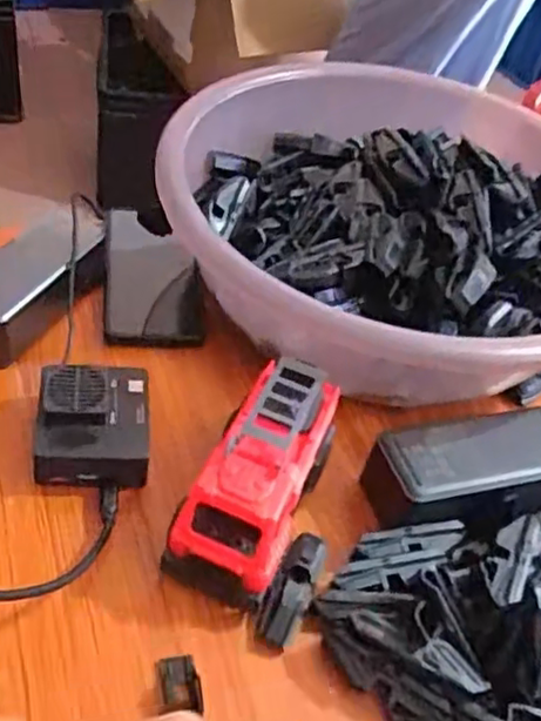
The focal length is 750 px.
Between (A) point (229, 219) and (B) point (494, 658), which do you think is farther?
(A) point (229, 219)

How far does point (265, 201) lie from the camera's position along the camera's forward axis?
0.627 m

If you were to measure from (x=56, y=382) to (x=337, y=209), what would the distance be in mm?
265

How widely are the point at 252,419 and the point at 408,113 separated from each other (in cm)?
40.7

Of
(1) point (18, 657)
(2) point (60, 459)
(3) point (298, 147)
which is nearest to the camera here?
(1) point (18, 657)

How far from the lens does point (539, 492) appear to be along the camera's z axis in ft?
1.601

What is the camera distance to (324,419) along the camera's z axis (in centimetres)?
47.7

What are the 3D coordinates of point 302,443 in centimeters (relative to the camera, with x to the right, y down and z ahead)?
(1.8, 4.9, 45.1)

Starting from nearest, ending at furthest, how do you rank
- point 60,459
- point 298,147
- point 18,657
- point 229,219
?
point 18,657, point 60,459, point 229,219, point 298,147

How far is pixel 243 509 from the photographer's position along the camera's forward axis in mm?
392

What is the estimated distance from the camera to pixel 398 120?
0.708 m

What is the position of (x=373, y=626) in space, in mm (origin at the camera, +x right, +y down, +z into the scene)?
(53, 139, 403)

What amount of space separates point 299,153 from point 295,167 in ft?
0.056

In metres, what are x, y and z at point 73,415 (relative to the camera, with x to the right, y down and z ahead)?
(-0.122, 0.034, 0.455)

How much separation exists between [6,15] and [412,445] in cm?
176.8

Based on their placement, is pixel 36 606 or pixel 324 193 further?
pixel 324 193

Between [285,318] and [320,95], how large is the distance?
0.285 m

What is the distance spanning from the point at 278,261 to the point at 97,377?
16.5cm

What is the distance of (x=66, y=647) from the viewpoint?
40.3 centimetres

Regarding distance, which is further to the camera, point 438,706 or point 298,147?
point 298,147

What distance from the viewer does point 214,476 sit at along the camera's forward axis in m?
0.397

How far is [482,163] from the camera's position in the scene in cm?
60.2

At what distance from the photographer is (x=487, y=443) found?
48.9 centimetres
